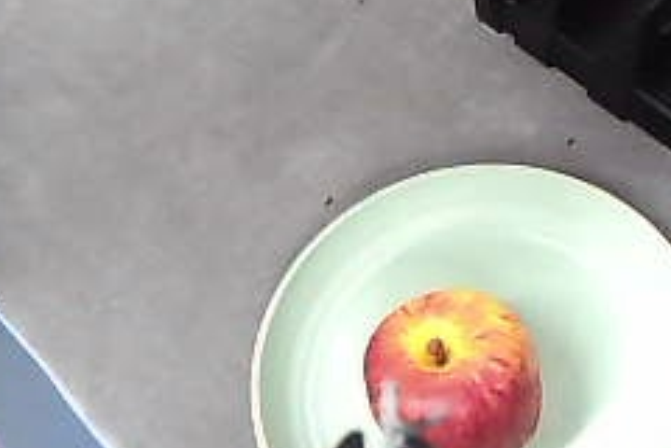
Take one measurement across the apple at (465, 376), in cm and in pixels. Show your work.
Real size: about 7.4 cm
Opposite edges: (382, 324), (536, 421)
Apparent size = sqrt((536 - 382)^2 + (421 - 324)^2) = 182 px
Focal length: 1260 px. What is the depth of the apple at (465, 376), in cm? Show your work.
Depth = focal length * real size / apparent size = 1260 * 7.4 / 182 = 51.2 cm
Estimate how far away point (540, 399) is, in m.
0.525
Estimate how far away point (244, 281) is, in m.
0.609
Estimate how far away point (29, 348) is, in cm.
60.8
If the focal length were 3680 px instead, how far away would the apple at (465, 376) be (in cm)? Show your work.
Depth = focal length * real size / apparent size = 3680 * 7.4 / 182 = 149.6 cm
